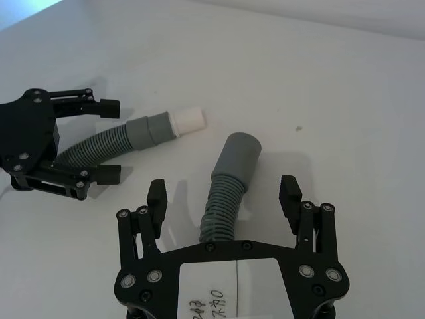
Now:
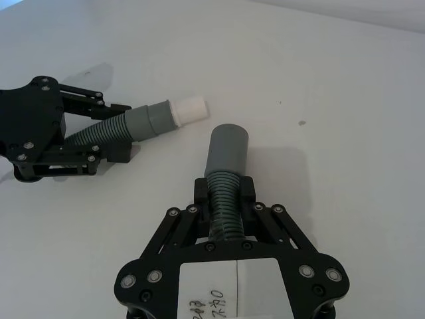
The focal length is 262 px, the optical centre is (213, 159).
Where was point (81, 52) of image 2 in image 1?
[81, 66]
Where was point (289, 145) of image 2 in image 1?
[288, 152]
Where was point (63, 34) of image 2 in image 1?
[64, 49]
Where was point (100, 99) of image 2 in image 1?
moved
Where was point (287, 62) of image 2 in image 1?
[284, 69]
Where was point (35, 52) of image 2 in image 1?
[37, 66]
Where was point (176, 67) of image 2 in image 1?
[174, 77]
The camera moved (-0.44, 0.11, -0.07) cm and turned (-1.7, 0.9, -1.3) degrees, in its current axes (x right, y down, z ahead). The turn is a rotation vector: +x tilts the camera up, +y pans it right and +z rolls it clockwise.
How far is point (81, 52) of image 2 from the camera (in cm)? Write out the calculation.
Match in image 1: (81, 66)
Lens distortion: small
Without the rotation = (81, 66) rotated by (1.7, -0.9, 1.3) degrees = (77, 53)
Disparity in x = 77 − 81 = -4 px, too small to triangulate
Depth by eye ≈ 31.0 cm
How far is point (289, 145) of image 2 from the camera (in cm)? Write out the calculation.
Match in image 1: (288, 152)
Lens distortion: small
Without the rotation = (288, 152) rotated by (1.7, -0.9, 1.3) degrees = (284, 146)
Disparity in x = 284 − 289 = -5 px, too small to triangulate
Depth by eye ≈ 18.3 cm
